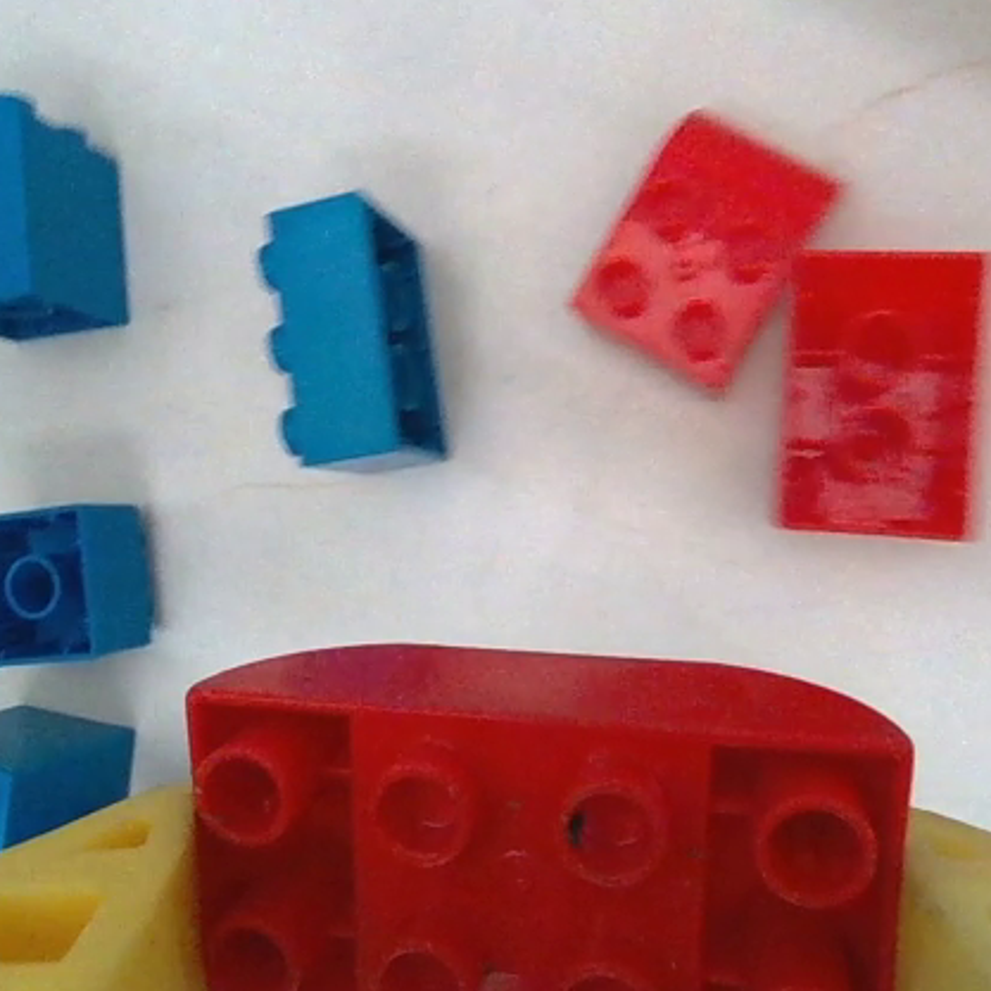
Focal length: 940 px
Which way would a fan aimed from the blue plastic brick at (3, 200) at the large red lego at (885, 348) push the air, right or left as seen by the camera?
=> right
Does dragging the large red lego at (885, 348) leftward take it away from the middle of the image?
=> no
